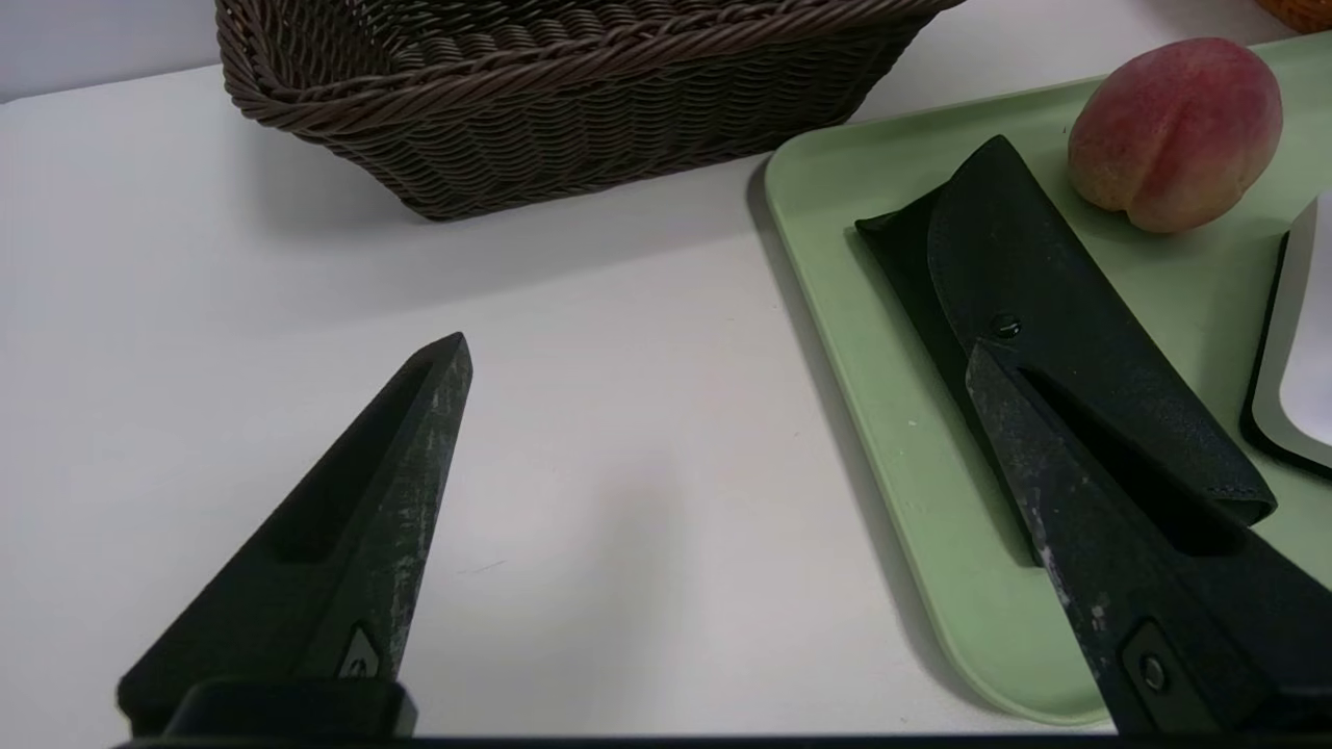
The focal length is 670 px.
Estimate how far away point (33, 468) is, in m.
0.28
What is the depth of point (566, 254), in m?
0.32
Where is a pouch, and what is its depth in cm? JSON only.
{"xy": [1050, 311], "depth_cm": 24.7}
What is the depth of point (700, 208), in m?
0.33
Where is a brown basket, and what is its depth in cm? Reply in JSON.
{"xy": [541, 93], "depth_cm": 24.6}
